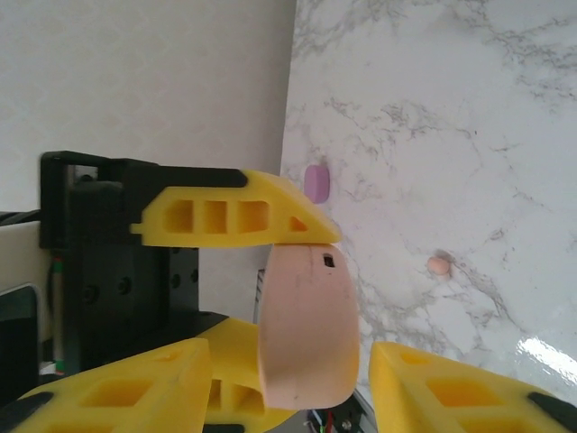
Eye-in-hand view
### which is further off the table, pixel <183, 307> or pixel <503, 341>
pixel <183, 307>

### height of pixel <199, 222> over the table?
about 0.261 metres

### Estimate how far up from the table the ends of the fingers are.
about 0.245 metres

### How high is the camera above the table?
about 0.284 metres

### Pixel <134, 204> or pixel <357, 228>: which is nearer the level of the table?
pixel <357, 228>

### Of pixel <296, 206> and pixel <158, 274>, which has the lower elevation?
pixel <296, 206>

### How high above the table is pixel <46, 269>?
about 0.308 metres

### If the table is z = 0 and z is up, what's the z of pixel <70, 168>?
about 0.300 metres

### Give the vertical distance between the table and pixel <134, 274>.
about 0.281 metres

